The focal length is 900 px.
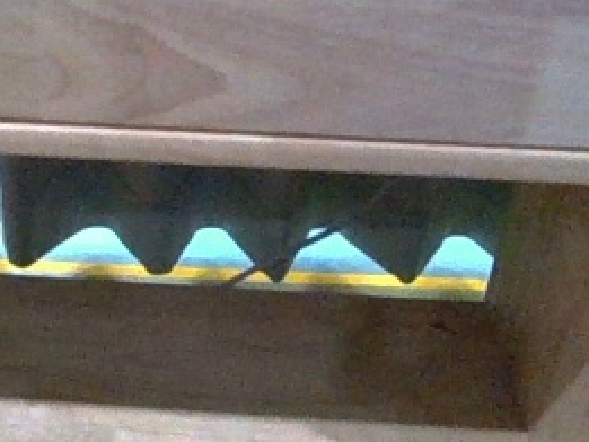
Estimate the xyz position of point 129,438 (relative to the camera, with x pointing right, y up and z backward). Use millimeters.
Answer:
(-139, -183, -757)

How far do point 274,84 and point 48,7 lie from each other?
0.380ft

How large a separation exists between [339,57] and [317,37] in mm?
16

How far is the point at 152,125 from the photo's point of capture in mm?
458

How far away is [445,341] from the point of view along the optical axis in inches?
35.47

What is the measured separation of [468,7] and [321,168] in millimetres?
109

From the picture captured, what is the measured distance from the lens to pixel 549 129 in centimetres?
46.7

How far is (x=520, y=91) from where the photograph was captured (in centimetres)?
45.2

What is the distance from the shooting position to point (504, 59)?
0.441 metres

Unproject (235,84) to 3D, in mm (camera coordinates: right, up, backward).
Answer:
(-29, 68, -443)

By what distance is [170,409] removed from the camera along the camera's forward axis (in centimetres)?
79.0

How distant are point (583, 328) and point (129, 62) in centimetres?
39.6

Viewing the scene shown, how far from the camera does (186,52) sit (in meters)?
0.431

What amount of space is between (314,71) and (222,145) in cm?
6.2

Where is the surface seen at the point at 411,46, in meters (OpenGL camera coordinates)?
(0.055, 0.083, -0.434)

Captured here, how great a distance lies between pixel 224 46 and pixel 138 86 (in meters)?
0.049

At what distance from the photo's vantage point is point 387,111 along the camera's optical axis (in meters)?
0.456

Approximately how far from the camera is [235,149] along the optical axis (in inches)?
18.31
